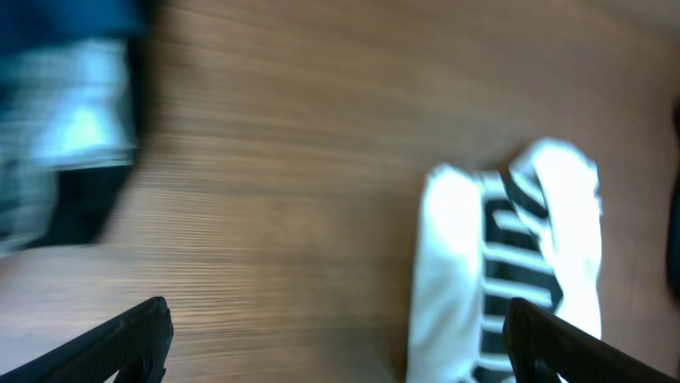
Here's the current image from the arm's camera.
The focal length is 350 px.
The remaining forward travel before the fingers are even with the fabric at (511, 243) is 0.183m.
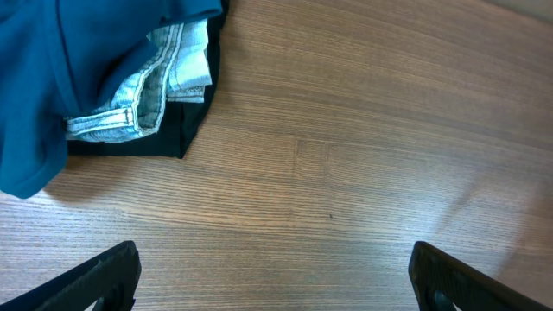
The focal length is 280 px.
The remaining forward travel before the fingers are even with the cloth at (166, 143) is 0.157m.
